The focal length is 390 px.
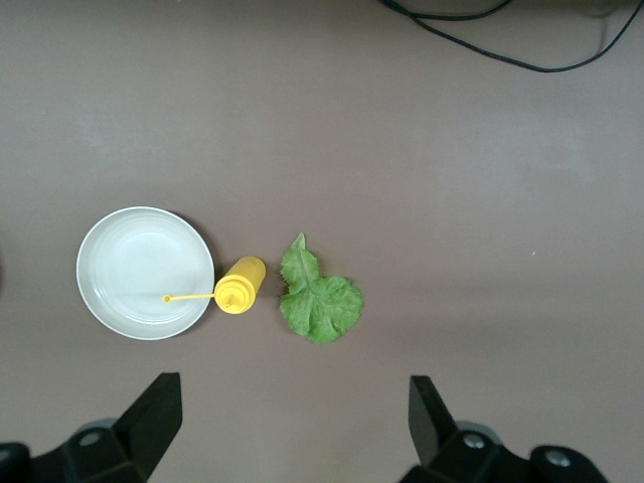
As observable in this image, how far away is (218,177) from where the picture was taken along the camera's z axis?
57.4 cm

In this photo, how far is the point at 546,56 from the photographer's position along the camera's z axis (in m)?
0.567

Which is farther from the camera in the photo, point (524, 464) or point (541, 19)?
point (541, 19)

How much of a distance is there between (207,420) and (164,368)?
10.9 cm

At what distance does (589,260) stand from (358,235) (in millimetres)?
370

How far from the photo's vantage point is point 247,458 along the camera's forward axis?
63.7 cm

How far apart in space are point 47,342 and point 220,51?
0.514 m

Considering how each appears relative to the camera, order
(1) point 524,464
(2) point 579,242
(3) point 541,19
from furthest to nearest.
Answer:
(2) point 579,242 → (3) point 541,19 → (1) point 524,464

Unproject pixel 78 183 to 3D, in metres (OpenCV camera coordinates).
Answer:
(-0.361, -0.088, 0.568)

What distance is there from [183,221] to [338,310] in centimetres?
26.2

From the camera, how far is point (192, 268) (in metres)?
0.585

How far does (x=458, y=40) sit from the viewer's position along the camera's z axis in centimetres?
55.8

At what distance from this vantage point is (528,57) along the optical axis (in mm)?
566

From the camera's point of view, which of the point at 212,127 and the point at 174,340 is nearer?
the point at 212,127

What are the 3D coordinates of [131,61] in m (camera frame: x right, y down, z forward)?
(-0.274, -0.258, 0.548)

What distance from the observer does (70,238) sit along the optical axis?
579 mm

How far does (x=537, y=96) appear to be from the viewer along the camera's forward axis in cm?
57.4

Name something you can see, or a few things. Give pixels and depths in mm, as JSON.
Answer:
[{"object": "leaf", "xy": [320, 300], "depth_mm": 589}]
